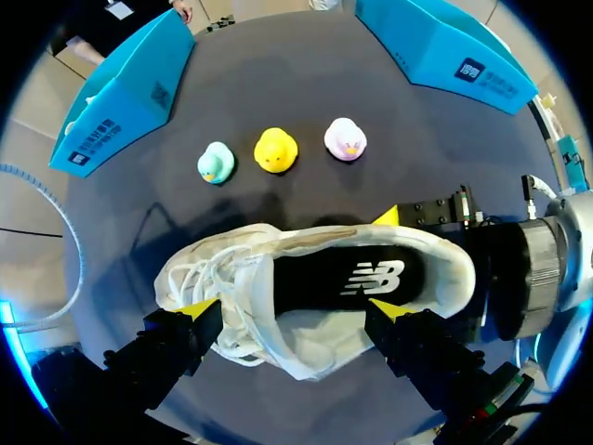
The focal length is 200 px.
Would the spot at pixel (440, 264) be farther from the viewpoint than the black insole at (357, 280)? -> no
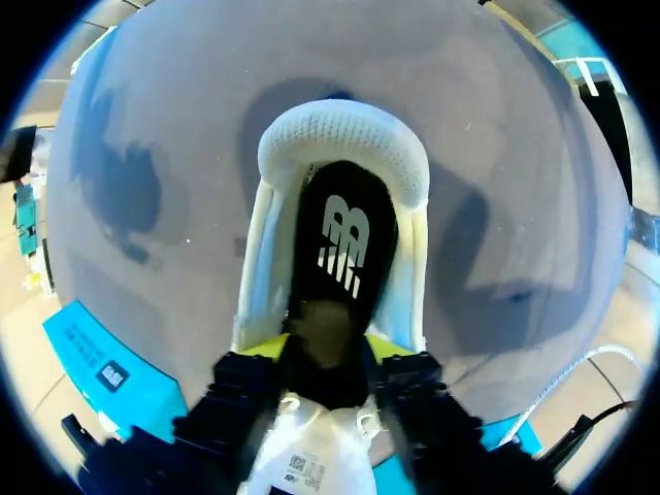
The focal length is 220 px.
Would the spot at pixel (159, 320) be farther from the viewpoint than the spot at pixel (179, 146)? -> yes
